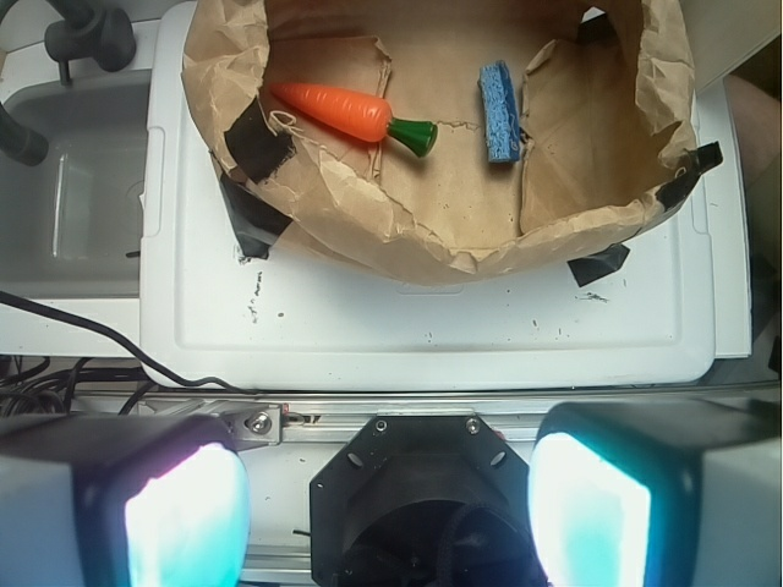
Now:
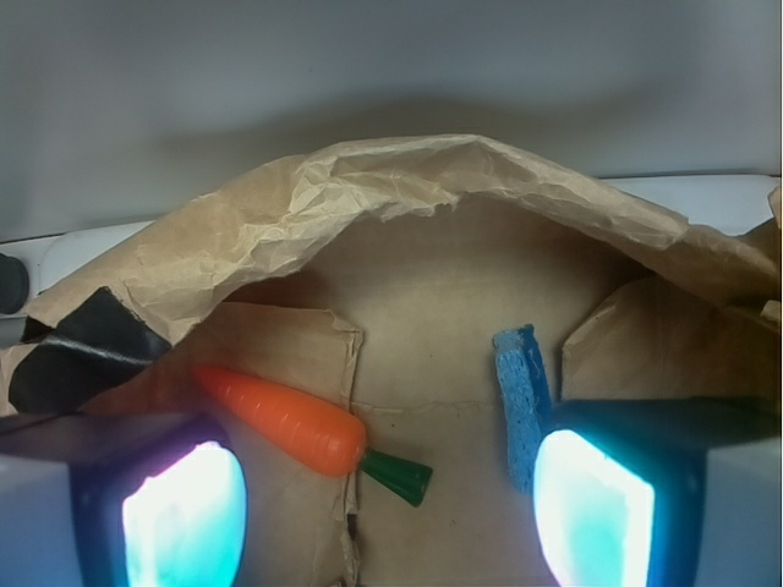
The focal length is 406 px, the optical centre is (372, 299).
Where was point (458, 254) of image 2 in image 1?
[458, 23]
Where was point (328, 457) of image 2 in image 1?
[367, 119]
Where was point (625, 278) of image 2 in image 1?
[564, 47]
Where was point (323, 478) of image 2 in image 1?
[358, 157]
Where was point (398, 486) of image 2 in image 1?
[413, 139]
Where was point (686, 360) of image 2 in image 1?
[604, 94]
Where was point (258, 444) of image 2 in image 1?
[313, 133]
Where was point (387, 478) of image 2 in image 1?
[406, 135]
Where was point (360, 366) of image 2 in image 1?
[389, 88]
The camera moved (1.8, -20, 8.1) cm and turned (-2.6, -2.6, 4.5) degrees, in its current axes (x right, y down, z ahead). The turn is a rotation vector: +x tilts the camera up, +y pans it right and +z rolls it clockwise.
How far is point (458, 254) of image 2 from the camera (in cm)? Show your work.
Same point in image 1: (458, 23)
Lens distortion: too large to triangulate
Depth ~ 19.3 cm
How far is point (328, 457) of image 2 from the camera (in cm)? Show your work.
Same point in image 1: (367, 119)
Lens distortion: small
Corrected for the turn = (367, 119) rotated by (2.6, 2.6, -4.5) degrees = (370, 97)
Shift in y = 97 - 457 = -360 px
Pixels from centre = 97 - 299 = -202 px
Depth = (focal length * move down - pixels from centre * move ahead) / shift = (406 * (-20) - (-202) * 8.1) / (-360) = (-8120 - (-1636.2)) / (-360) = -6483.8 / (-360) = 18.0 cm
